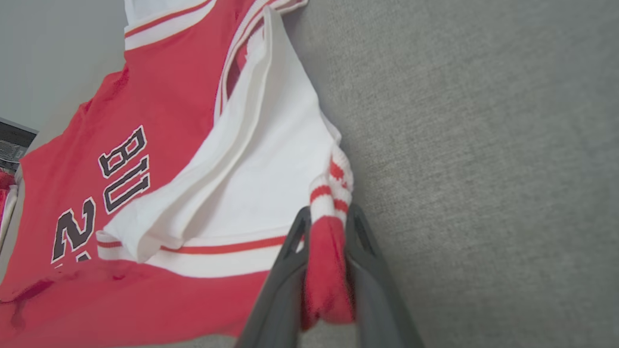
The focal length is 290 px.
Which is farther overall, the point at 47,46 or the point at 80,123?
the point at 47,46

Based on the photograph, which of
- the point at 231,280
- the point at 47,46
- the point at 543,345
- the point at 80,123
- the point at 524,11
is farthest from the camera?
the point at 47,46

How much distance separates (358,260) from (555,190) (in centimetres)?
5.7

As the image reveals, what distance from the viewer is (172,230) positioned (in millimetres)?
141

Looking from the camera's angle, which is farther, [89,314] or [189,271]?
[89,314]

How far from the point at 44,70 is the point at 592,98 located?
3.348 ft

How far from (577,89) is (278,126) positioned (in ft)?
0.348

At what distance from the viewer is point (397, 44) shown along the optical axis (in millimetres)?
121

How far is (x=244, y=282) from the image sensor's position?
0.120m

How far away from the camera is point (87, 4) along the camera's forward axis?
0.629 m

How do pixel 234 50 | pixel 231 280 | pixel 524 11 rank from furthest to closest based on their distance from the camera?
pixel 234 50 → pixel 231 280 → pixel 524 11

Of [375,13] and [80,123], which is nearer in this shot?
[375,13]

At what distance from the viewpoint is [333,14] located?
0.148 meters

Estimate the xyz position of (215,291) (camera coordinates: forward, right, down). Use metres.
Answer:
(0.127, -0.041, 0.051)

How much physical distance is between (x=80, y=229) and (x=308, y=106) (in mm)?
213

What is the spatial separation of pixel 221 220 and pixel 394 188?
3.17 inches

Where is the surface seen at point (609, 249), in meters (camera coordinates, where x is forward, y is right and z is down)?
(0.065, 0.074, 0.019)

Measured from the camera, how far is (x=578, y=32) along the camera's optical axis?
84mm

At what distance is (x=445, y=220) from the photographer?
0.090m

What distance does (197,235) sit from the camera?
5.60 inches

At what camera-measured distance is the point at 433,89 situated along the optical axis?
0.345 ft

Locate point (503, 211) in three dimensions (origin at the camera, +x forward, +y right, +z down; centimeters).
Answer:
(8.1, 5.6, 1.1)

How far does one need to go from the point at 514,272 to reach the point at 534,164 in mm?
31
